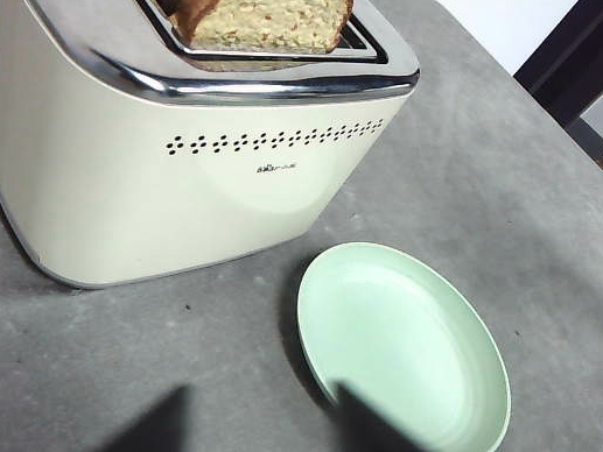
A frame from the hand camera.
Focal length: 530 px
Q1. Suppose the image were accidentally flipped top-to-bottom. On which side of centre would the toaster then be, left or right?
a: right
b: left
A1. b

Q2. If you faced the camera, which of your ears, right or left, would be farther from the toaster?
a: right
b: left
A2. b

